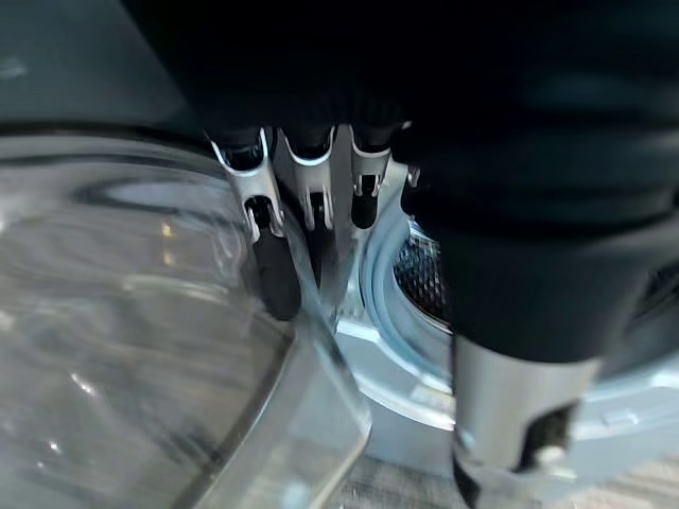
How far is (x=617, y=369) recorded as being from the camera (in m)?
0.356

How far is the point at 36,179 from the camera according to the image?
172 mm

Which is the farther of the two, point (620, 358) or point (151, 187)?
point (620, 358)

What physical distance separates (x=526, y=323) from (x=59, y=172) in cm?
22.2

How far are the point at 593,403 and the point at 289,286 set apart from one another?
411 millimetres

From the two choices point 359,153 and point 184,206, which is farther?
point 184,206

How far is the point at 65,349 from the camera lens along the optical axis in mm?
172

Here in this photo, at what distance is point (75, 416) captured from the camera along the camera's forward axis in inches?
6.47

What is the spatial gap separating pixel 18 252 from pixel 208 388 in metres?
0.125

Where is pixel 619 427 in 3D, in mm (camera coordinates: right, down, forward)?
(317, 180, 389)

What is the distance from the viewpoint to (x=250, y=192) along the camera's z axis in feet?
0.347

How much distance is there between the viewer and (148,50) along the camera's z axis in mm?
90

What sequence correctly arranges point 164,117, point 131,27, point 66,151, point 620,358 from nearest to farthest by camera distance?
point 131,27, point 164,117, point 66,151, point 620,358

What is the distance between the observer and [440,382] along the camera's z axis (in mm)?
415

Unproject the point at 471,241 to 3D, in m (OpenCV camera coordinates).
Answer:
(0.023, -0.006, 0.061)

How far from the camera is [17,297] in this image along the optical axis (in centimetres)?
17.7

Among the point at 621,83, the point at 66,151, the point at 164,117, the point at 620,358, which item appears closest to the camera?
the point at 621,83

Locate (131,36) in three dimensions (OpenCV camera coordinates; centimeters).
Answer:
(-6.6, -7.2, 10.0)

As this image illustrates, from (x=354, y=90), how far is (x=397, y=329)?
35.3 centimetres

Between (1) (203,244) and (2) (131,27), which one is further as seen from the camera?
(1) (203,244)

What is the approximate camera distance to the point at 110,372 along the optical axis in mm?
170

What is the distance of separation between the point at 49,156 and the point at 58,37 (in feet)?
0.253
